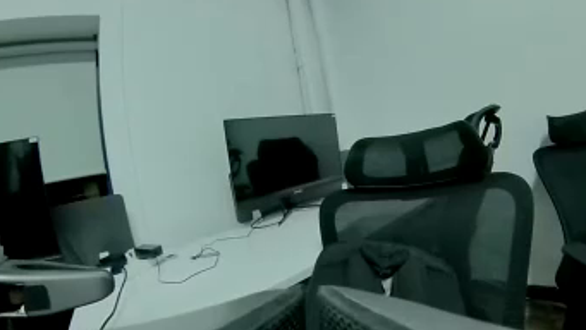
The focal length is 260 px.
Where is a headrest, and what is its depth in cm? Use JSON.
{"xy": [449, 153], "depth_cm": 65.1}
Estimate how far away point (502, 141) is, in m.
1.25
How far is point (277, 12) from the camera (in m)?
1.70
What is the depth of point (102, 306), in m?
0.52
